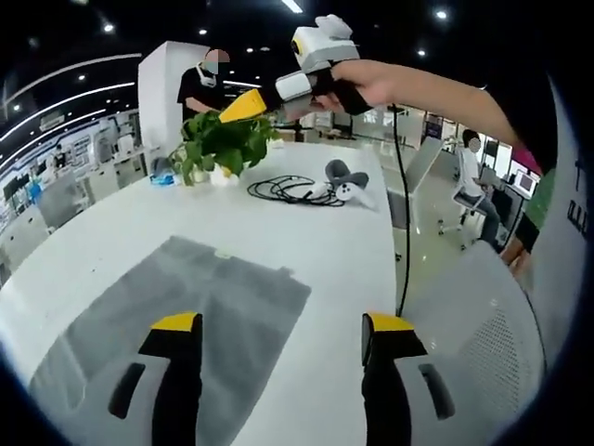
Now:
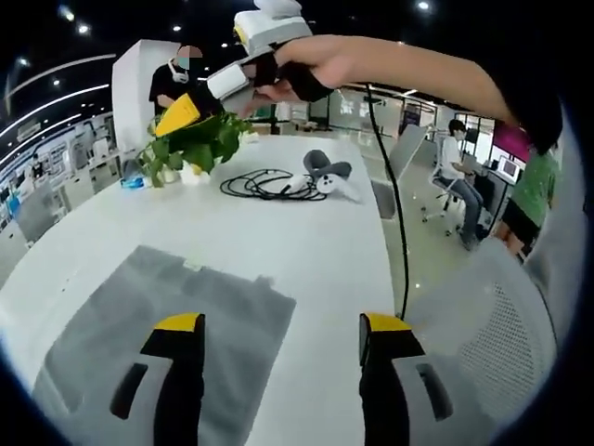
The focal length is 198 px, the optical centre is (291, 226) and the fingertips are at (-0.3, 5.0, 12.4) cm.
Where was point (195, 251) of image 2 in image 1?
[225, 243]
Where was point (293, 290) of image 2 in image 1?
[310, 279]
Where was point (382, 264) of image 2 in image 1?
[389, 268]
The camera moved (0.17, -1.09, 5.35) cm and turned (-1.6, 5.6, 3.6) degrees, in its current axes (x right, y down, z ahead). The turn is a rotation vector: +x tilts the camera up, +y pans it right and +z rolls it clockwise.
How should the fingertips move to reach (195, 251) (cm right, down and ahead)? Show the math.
Same point in image 1: (225, 243)
Lens distortion: small
Without the rotation = (225, 243) rotated by (1.6, -5.6, -3.6) degrees = (204, 243)
Disparity in x = 204 − 195 = 9 px, too small to triangulate
Depth ≈ 32.9 cm
Right of the camera ≈ -17.5 cm
Down from the camera ≈ 4.5 cm
Offset = (right, down, depth) − fingertips = (-17.5, 4.5, 32.9) − (-0.3, 5.0, 12.4) = (-17.2, -0.5, 20.5) cm
Is that point where the fingertips would close? no
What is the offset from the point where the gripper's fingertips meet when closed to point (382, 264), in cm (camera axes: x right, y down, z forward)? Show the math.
Same point in image 1: (389, 268)
Lens distortion: too large to triangulate
Depth ≈ 31.8 cm
Right of the camera ≈ 16.2 cm
Down from the camera ≈ 6.7 cm
Offset = (right, down, depth) − fingertips = (16.2, 6.7, 31.8) − (-0.3, 5.0, 12.4) = (16.5, 1.7, 19.4) cm
Is that point where the fingertips would close? no
